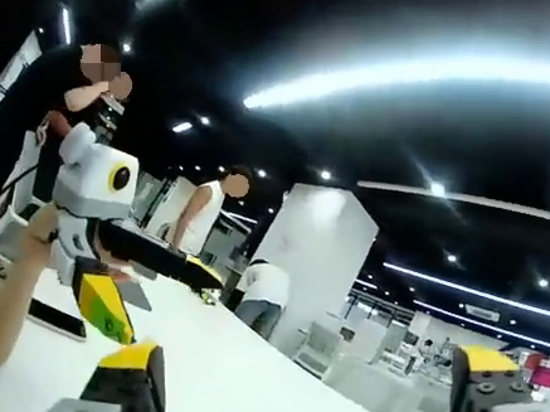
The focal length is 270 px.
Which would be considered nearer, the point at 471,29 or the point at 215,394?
the point at 215,394

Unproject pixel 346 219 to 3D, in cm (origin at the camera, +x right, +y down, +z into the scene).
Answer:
(91.5, 17.6, 330.2)

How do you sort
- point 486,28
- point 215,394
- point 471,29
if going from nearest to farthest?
point 215,394
point 486,28
point 471,29

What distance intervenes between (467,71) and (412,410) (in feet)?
6.116

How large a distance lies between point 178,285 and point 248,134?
114.70 inches

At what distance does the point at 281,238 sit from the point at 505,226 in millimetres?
3032

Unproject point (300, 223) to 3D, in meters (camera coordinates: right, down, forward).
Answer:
(0.332, 0.234, 3.490)

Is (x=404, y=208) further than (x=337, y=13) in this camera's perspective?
Yes

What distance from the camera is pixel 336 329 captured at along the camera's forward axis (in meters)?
2.403

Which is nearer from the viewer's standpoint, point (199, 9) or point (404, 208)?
point (199, 9)

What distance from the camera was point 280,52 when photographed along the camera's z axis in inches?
92.28

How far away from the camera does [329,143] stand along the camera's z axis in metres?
3.171

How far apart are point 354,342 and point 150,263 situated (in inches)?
98.97

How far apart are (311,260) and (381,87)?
208.3cm

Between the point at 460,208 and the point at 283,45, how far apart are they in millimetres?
2799

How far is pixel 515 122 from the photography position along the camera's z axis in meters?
1.461

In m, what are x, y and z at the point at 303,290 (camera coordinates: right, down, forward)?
(0.326, 0.982, 2.964)

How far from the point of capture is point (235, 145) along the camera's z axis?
4.335 metres

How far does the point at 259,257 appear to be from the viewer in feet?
11.739

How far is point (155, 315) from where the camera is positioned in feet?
2.583

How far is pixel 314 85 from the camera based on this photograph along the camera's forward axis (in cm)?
222.7

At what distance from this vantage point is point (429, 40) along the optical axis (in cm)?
142.5

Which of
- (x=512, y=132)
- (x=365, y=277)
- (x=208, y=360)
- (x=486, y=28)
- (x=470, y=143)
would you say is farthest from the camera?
(x=365, y=277)
